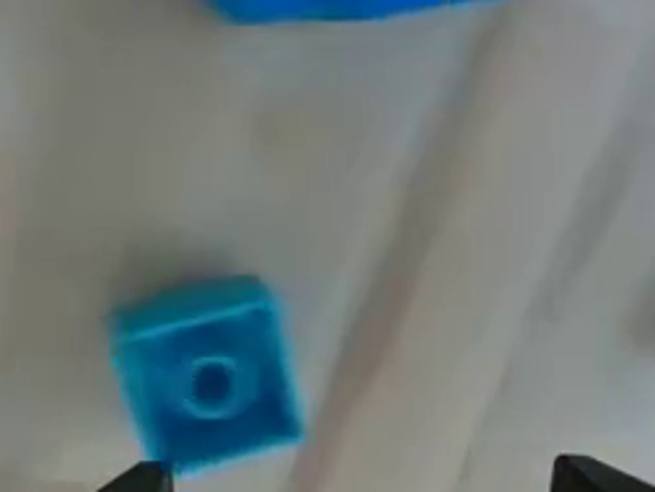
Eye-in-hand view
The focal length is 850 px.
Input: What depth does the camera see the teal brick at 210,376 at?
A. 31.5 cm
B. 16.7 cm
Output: B.
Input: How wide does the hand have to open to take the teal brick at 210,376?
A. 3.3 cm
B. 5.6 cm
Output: A.
